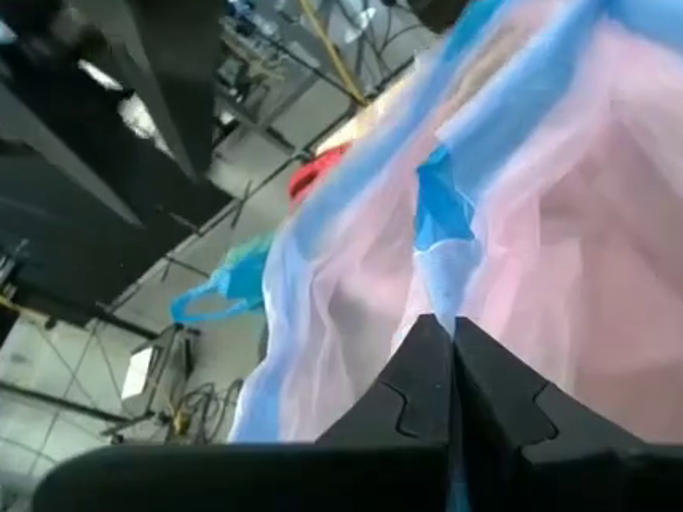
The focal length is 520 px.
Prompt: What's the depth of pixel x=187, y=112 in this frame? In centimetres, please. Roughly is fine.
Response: The camera is 19 centimetres from pixel x=187, y=112.

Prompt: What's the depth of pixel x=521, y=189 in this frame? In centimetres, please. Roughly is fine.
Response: The camera is 12 centimetres from pixel x=521, y=189.

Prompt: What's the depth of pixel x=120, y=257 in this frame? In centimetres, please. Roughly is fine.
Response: The camera is 373 centimetres from pixel x=120, y=257.

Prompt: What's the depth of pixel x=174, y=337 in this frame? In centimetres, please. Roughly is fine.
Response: The camera is 322 centimetres from pixel x=174, y=337.

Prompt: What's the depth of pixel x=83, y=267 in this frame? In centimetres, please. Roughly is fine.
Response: The camera is 364 centimetres from pixel x=83, y=267.

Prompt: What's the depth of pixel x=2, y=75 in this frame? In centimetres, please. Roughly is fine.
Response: The camera is 21 centimetres from pixel x=2, y=75.

